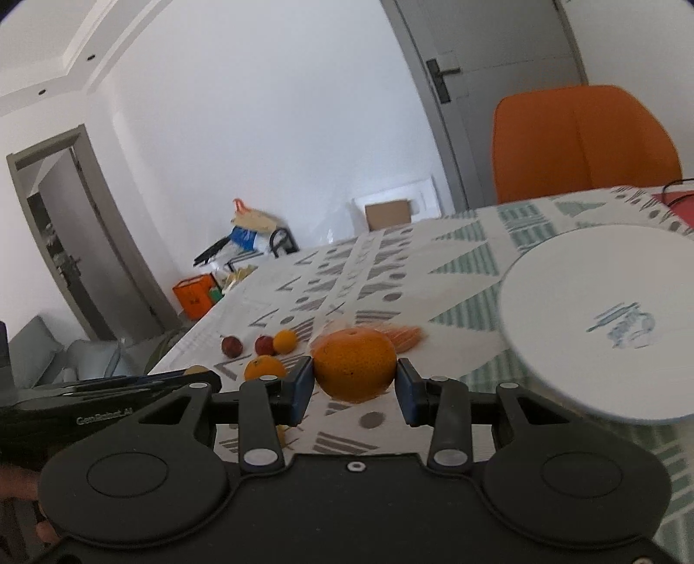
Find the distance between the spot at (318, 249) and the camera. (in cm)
It's about 55.9 cm away.
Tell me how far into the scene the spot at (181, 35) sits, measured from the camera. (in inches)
Roughly 54.2 in from the viewpoint.
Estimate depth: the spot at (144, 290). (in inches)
It's roughly 93.7 in from the lens.
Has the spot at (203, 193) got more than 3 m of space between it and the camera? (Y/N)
N
